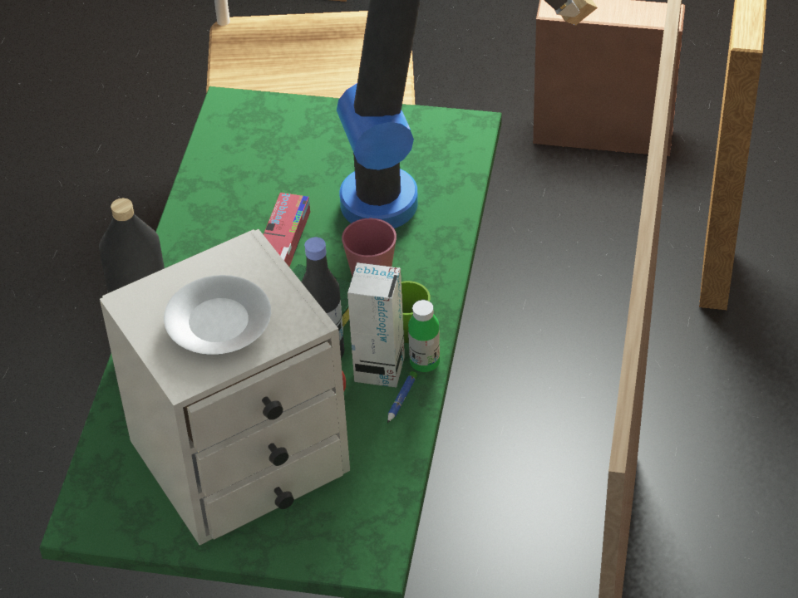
what depth is the plate at pixel (217, 314) at
[A] 8.3 ft
[B] 4.8 ft
Answer: [A] 8.3 ft
Tell me the distance from the viewpoint to the marker at pixel (401, 395).
[A] 0.9 ft
[B] 9.2 ft
[C] 2.0 ft
[D] 4.2 ft
Answer: [B] 9.2 ft
How much distance lies between the bottle at pixel (424, 337) and the marker at pixel (401, 395), point to point?
[A] 0.6 ft
[B] 0.3 ft
Answer: [B] 0.3 ft
When you look at this picture and think about how far things are from the camera, which would you say is nearer, the box at pixel (376, 324) or point (51, 487)?
[A] point (51, 487)
[B] the box at pixel (376, 324)
Answer: [B] the box at pixel (376, 324)
What is the distance between the camera and point (315, 262)?
[A] 15.9 ft
[B] 9.0 ft
Answer: [B] 9.0 ft
At what distance from the camera does the bottle at pixel (424, 337) appear?
[A] 16.1 ft
[B] 3.0 ft
[C] 9.2 ft
[D] 5.3 ft
Answer: [C] 9.2 ft
Give me the range from the camera to point (430, 492).
[A] 25.2 ft
[B] 12.6 ft
[C] 99.8 ft
[D] 50.1 ft
Answer: [B] 12.6 ft
Point (438, 361) — depth?
[A] 4.4 ft
[B] 9.4 ft
Answer: [B] 9.4 ft
